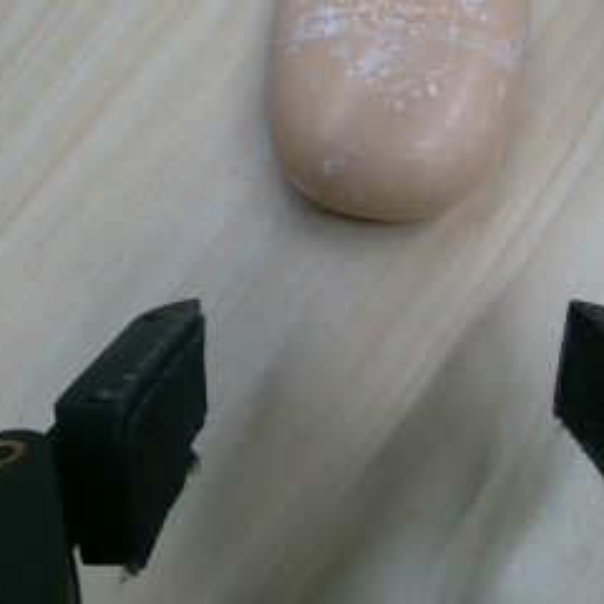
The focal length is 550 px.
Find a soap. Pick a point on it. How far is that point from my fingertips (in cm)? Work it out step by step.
Where the fingertips would meet: pixel (381, 338), depth ≈ 11.4 cm
Soap: pixel (393, 101), depth ≈ 11.1 cm
Ahead = object depth - fingertip depth = 11.1 - 11.4 = -0.3 cm
Right of the fingertips ≈ 0.2 cm
Down from the fingertips ≈ -4.8 cm
Total distance = √(ahead² + right² + down²) = √((-0.3)² + 0.2² + (-4.8)²) = 4.8 cm
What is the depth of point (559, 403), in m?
0.10
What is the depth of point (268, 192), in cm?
13.7
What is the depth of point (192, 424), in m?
0.09
